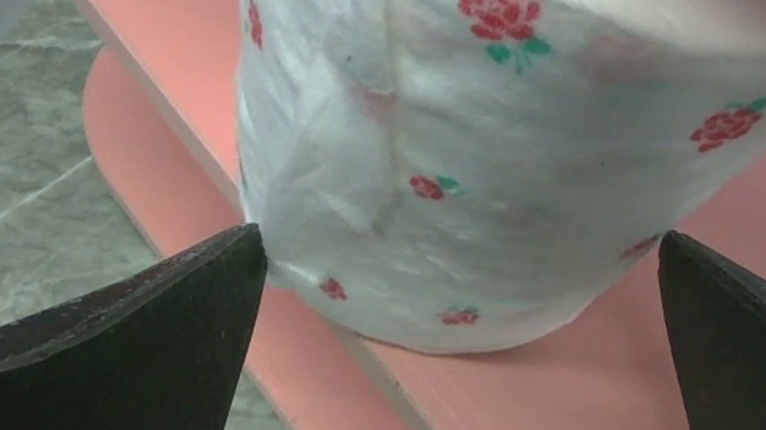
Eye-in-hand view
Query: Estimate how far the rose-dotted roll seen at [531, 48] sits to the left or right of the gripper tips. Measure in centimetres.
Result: right: 1.1 cm
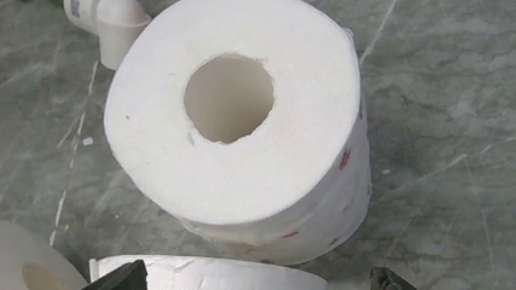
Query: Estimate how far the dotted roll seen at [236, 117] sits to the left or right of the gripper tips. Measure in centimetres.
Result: left: 1.2 cm
